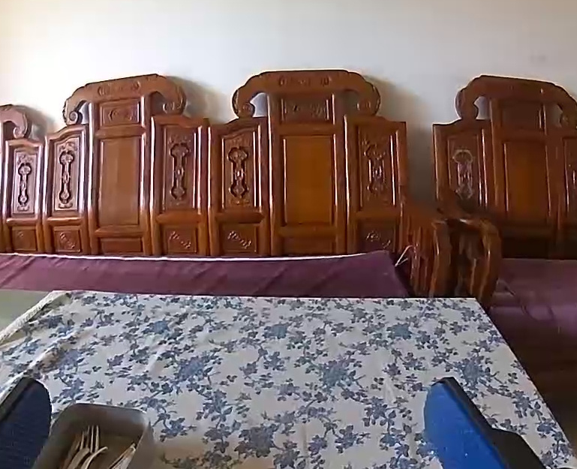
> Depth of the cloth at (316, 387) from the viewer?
67.8 cm
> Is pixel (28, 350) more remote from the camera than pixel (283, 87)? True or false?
false
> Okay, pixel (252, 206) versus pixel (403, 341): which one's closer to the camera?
pixel (403, 341)
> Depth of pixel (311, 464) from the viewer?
51.7 cm
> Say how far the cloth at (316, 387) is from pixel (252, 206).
103.8 cm
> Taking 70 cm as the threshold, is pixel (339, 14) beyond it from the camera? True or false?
true
